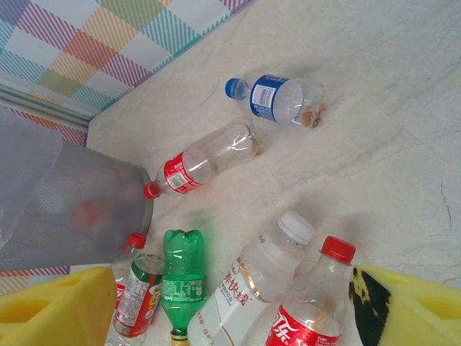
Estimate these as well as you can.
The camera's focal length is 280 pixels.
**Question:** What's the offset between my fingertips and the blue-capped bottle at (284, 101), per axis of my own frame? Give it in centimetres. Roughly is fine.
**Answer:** 7 right / 0 up / 27 forward

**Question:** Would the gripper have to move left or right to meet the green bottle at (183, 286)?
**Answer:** left

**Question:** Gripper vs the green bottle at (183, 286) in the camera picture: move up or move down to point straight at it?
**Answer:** down

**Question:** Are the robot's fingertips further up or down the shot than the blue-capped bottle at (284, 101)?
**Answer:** down

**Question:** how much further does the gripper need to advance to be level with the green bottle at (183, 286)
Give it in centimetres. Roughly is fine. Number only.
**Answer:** 21

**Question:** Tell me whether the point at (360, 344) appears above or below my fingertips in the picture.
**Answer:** below

